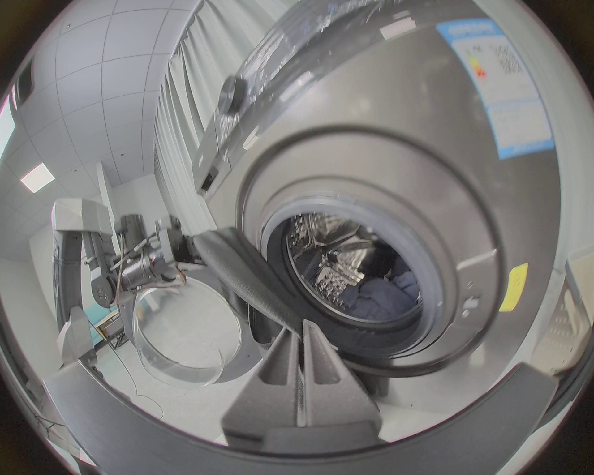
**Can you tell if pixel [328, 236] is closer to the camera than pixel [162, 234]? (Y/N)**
N

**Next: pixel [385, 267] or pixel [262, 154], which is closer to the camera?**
pixel [262, 154]

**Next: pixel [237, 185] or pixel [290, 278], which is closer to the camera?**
pixel [237, 185]

